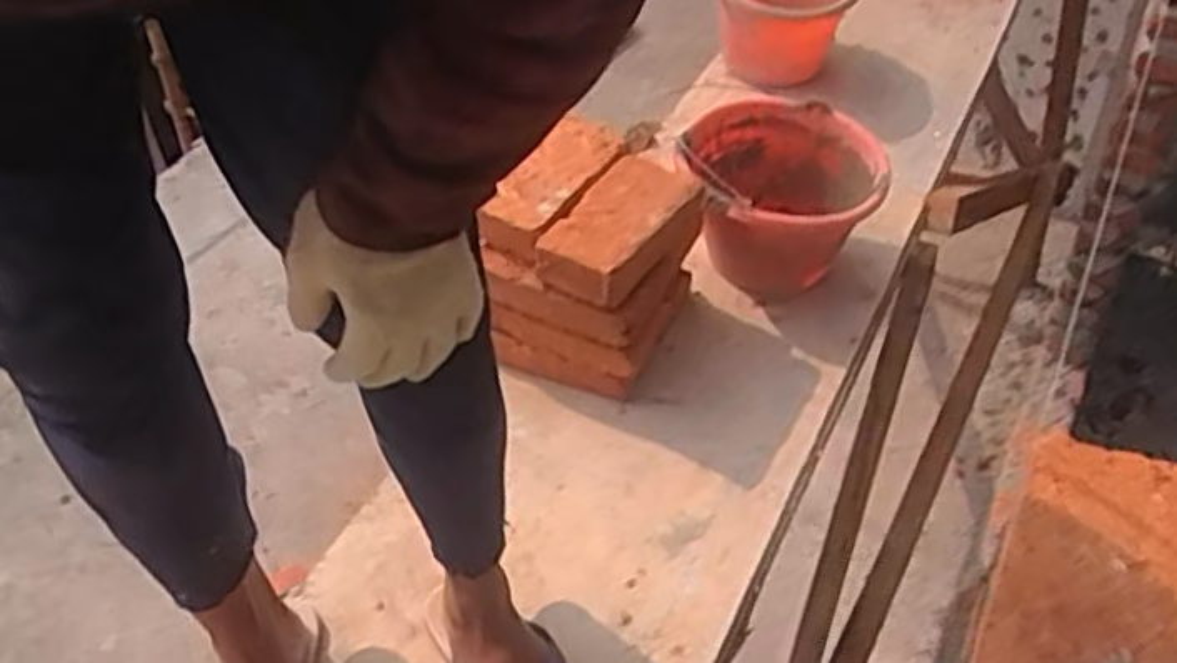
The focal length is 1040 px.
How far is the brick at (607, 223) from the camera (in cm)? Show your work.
Endpoints: (564, 293), (686, 173)
Real size ~ 18.6 cm
Size in the image = sqrt((686 - 564)**2 + (293 - 173)**2) = 171 px
Depth = focal length * real size / size in the image = 1040 * 18.6 / 171 = 113.1 cm
